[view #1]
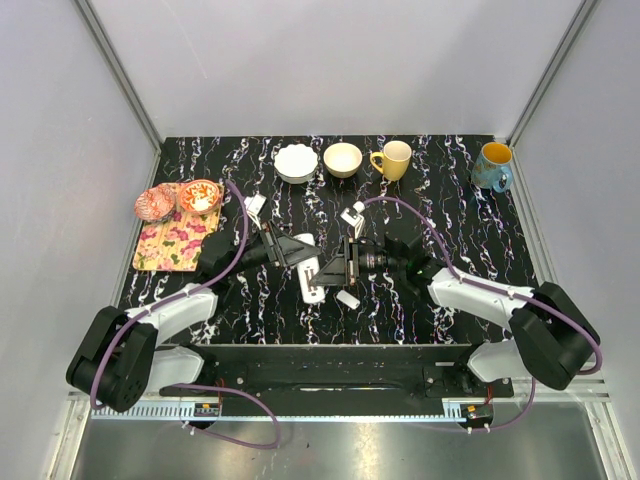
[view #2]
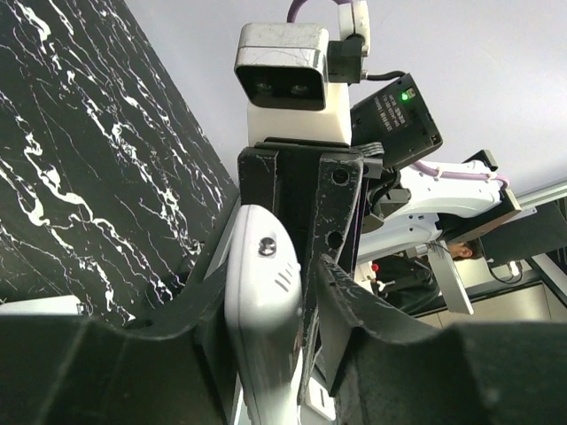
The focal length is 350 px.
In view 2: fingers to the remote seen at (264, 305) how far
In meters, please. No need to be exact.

0.06

